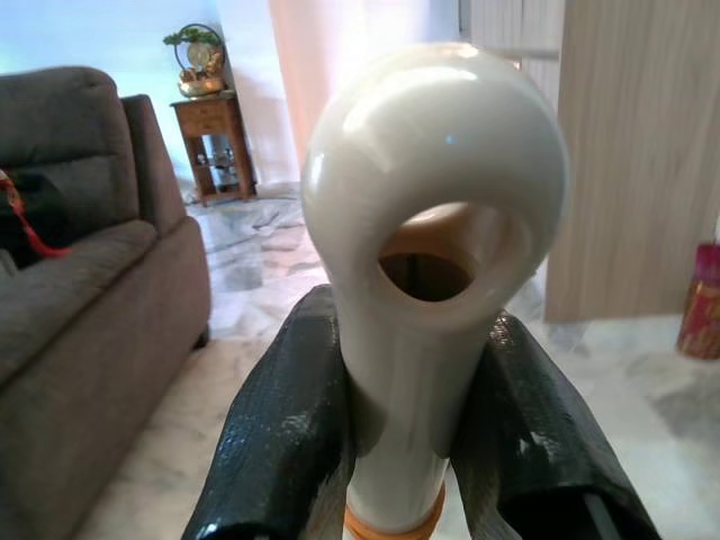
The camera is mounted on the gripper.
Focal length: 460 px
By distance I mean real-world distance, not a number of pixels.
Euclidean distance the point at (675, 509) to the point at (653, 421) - 22 cm
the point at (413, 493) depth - 9 cm
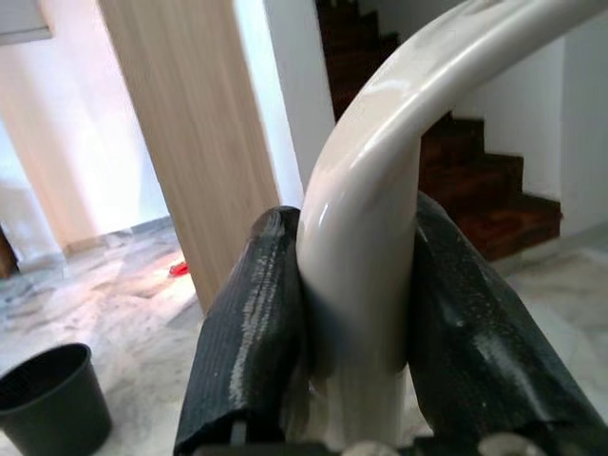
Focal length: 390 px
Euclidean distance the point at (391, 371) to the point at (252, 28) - 123 cm
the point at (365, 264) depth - 6 cm
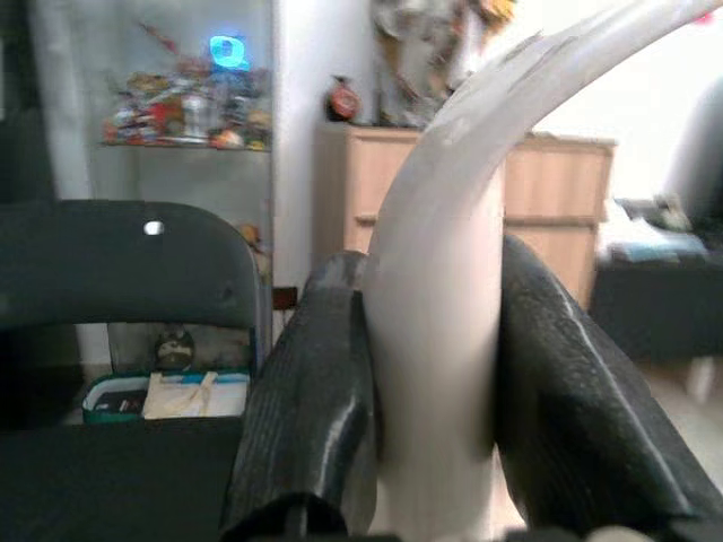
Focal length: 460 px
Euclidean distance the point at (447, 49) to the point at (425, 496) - 115 cm
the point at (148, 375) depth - 107 cm
